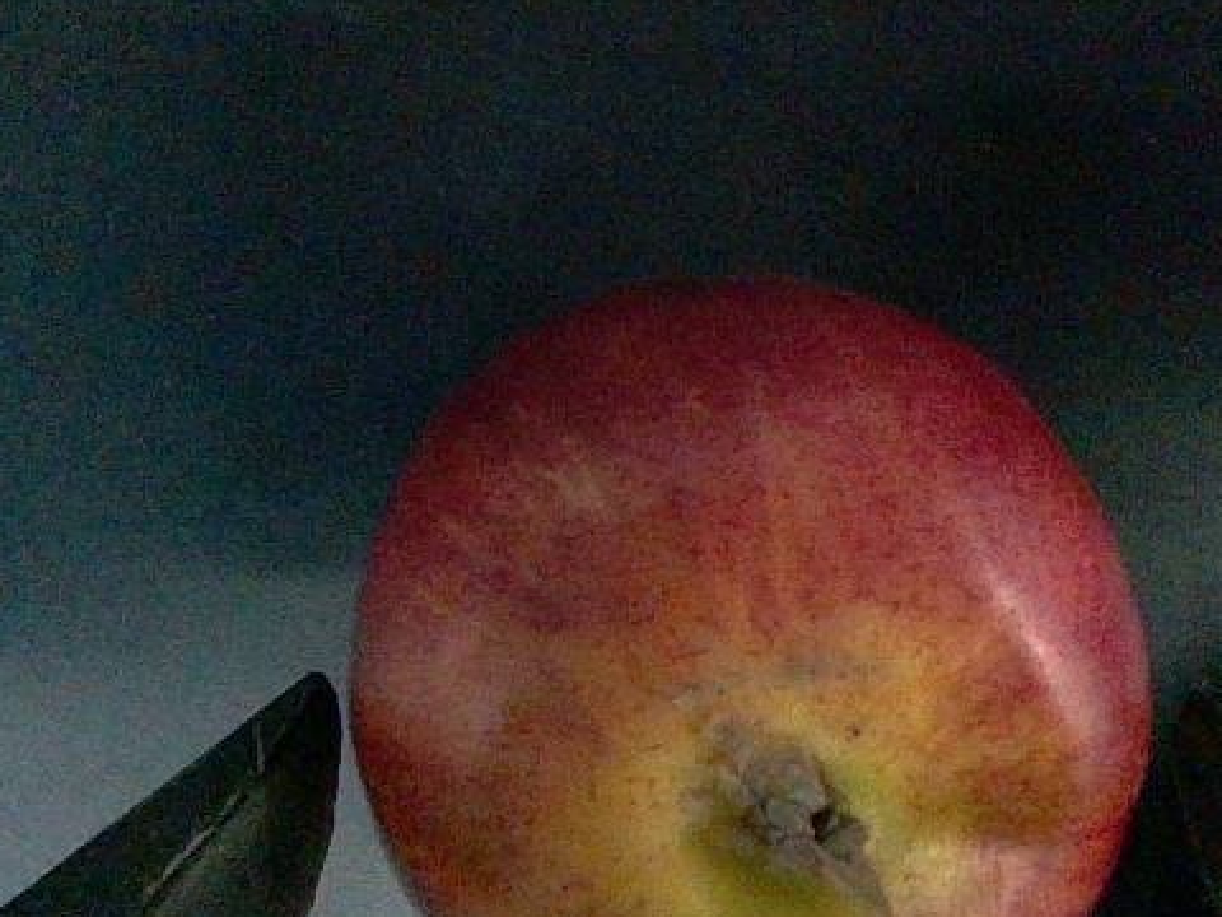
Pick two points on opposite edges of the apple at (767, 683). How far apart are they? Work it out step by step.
True size ≈ 6.5 cm
Endpoints: (352, 683), (1149, 683)
Size in pixels = 1149 − 352 = 797 px
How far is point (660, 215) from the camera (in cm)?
13.2
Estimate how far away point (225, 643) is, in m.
0.134
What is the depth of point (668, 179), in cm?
13.2
